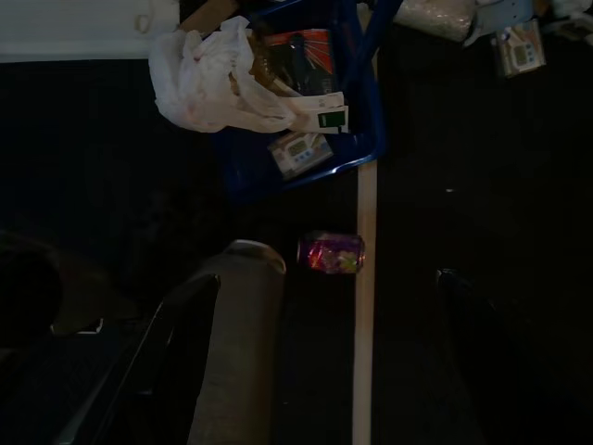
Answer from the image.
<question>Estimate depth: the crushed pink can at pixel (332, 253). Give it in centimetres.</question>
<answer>58.3</answer>
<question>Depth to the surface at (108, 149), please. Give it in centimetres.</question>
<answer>65.8</answer>
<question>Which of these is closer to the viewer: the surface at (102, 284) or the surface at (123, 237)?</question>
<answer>surface at (102, 284)</answer>
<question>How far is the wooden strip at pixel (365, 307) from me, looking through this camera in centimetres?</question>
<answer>64.1</answer>
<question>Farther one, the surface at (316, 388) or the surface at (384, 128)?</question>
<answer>surface at (316, 388)</answer>
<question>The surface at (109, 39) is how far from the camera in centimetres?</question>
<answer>64.5</answer>
